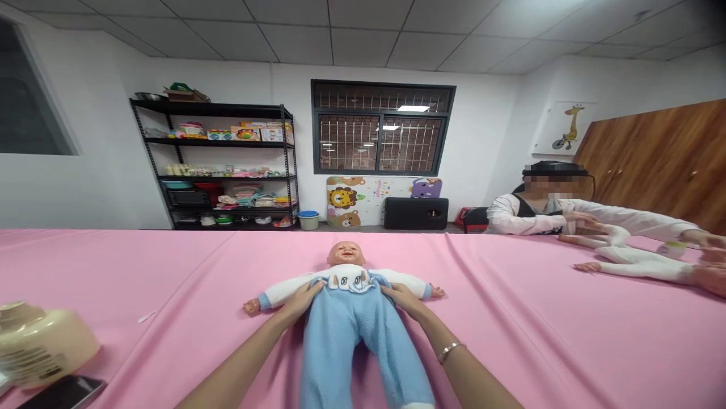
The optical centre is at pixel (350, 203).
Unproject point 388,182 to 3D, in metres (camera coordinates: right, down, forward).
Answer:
(0.513, -0.382, 2.441)

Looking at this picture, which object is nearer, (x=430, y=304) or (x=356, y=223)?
(x=430, y=304)

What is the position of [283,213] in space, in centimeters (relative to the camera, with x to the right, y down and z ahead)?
(-87.1, 17.0, 235.2)

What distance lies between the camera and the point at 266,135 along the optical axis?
1.882 meters

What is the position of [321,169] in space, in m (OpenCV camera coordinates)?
(-0.373, -0.584, 2.323)

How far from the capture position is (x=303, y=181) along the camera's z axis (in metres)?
2.392

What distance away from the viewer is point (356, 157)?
110.69 inches

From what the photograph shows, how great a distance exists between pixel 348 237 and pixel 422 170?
7.493 ft

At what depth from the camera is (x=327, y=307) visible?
13.61 inches

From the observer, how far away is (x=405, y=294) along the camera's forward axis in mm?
381

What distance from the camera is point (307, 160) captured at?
7.548 ft

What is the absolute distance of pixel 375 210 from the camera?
2.460 meters

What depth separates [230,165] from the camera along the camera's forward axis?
2344 mm

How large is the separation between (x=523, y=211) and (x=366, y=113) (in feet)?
7.172

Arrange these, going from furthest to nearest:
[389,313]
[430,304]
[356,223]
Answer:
[356,223] → [430,304] → [389,313]

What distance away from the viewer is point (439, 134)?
2.400 meters

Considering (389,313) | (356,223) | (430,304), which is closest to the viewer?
(389,313)

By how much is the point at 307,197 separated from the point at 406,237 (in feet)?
6.090

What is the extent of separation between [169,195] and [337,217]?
2.243 metres

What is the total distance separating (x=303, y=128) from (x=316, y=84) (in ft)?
1.948

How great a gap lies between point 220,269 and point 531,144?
3.338m

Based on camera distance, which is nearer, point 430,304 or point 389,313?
point 389,313
